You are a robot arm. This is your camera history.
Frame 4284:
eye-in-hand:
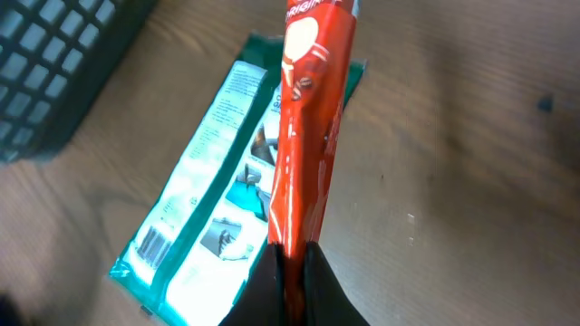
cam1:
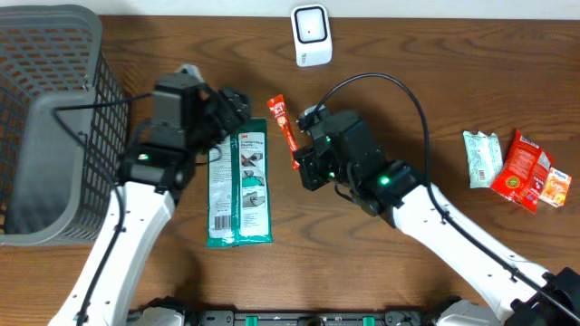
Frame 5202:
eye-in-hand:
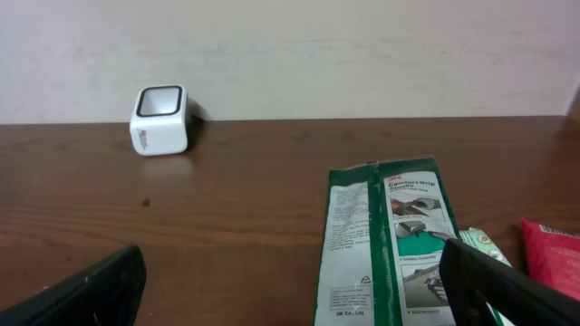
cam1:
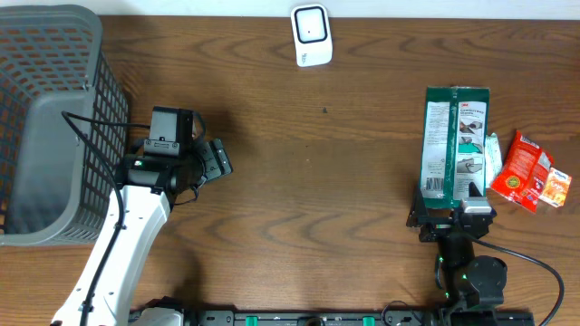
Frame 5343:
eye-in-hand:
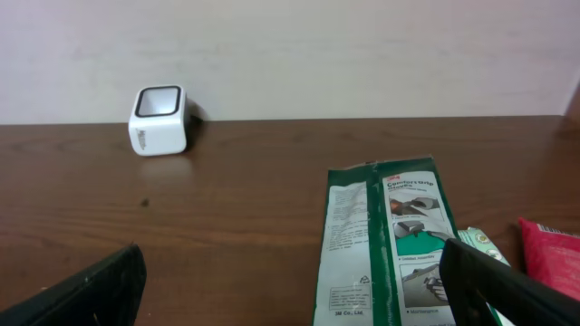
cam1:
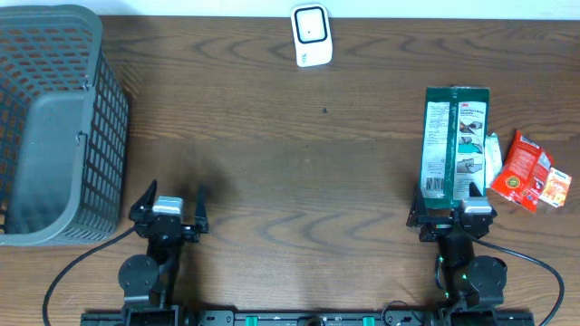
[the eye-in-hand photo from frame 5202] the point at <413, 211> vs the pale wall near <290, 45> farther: the pale wall near <290, 45>
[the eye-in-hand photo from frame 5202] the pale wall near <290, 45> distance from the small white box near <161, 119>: 26.6 centimetres
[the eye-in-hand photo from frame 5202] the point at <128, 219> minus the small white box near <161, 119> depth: -11.3 centimetres
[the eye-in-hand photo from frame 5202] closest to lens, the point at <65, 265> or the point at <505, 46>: the point at <65, 265>
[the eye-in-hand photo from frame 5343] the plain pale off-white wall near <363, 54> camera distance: 55.3 centimetres
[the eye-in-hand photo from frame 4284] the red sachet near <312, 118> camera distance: 8.8 centimetres
